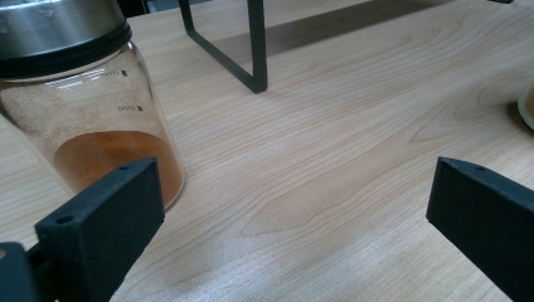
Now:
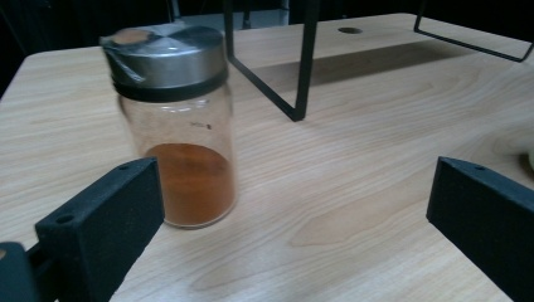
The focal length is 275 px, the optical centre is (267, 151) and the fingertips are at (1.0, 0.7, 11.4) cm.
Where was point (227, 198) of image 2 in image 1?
[168, 187]
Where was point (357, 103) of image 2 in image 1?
[327, 66]
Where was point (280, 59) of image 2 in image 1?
[245, 28]
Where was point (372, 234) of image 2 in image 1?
[337, 213]
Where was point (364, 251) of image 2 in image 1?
[328, 233]
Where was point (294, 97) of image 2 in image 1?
[252, 65]
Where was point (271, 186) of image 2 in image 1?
[224, 169]
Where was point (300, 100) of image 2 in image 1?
[257, 67]
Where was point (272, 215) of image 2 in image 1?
[223, 203]
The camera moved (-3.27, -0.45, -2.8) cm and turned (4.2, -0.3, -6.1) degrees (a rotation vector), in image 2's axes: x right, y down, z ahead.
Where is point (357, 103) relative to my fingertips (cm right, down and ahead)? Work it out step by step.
Same point in image 1: (327, 66)
Lens distortion: small
With the camera's turn undone = (327, 66) rotated by (-4.2, 0.3, 6.1) degrees = (335, 94)
Parallax in x = 335 - 357 = -22 px
Pixels from centre = 335 - 267 = 68 px
Depth = (focal length * move right - pixels from centre * move ahead) / parallax = (275 * (-3.27) - 68 * (-2.8)) / (-22) = (-899.25 - (-190.4)) / (-22) = -708.85 / (-22) = 32.2 cm
Right of the camera = (x - centre x) * depth / focal length = (357 - 267) * 32.2 / 275 = 10.5 cm
Down from the camera = (y - centre y) * depth / focal length = (103 - 151) * 32.2 / 275 = -5.6 cm
Offset = (right, down, depth) - fingertips = (10.5, -5.6, 32.2) - (1.0, 0.7, 11.4) = (9.5, -6.3, 20.8) cm
Between the fingers? no
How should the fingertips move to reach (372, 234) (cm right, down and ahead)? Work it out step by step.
Same point in image 1: (337, 213)
Lens distortion: small
With the camera's turn undone = (337, 213) rotated by (-4.2, 0.3, 6.1) degrees = (332, 242)
Parallax in x = 332 - 372 = -40 px
Pixels from centre = 332 - 267 = 65 px
Depth = (focal length * move right - pixels from centre * move ahead) / parallax = (275 * (-3.27) - 65 * (-2.8)) / (-40) = (-899.25 - (-182)) / (-40) = -717.25 / (-40) = 17.9 cm
Right of the camera = (x - centre x) * depth / focal length = (372 - 267) * 17.9 / 275 = 6.8 cm
Down from the camera = (y - centre y) * depth / focal length = (234 - 151) * 17.9 / 275 = 5.4 cm
Offset = (right, down, depth) - fingertips = (6.8, 5.4, 17.9) - (1.0, 0.7, 11.4) = (5.8, 4.7, 6.5) cm
Between the fingers? no
